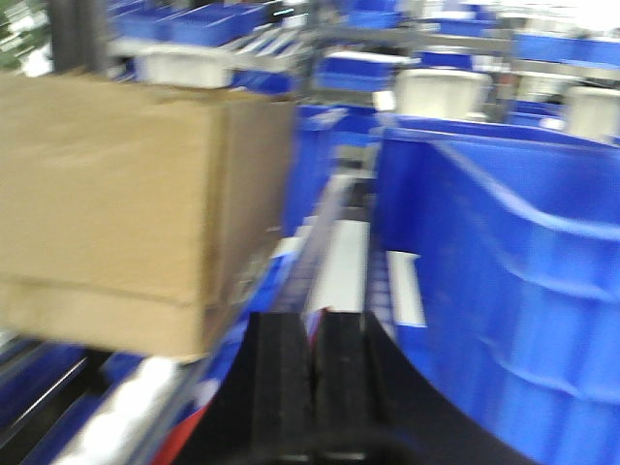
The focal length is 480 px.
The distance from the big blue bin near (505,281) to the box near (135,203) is twenty-four centimetres.
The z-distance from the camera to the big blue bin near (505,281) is twenty-six centimetres.
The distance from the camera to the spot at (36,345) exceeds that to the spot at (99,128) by nine centimetres.
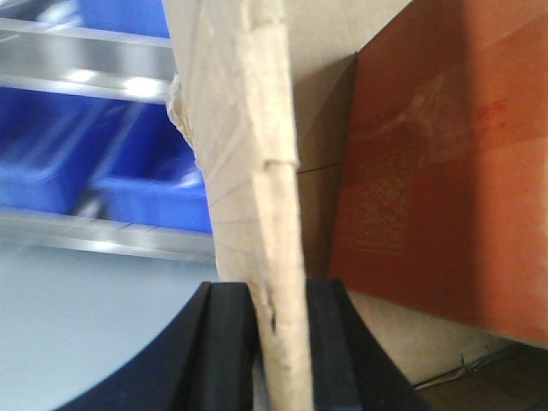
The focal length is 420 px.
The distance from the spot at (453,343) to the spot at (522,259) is eighteen centimetres.
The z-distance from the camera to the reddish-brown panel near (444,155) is eighteen centimetres.
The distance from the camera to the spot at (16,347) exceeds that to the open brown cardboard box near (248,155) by one hundred two centimetres.
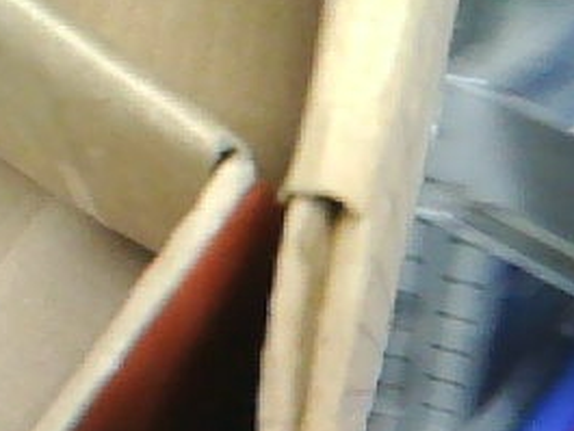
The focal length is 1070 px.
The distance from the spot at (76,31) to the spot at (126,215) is eleven centimetres.
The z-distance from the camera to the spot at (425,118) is fifteen centimetres.
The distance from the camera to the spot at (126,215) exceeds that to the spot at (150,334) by fourteen centimetres.
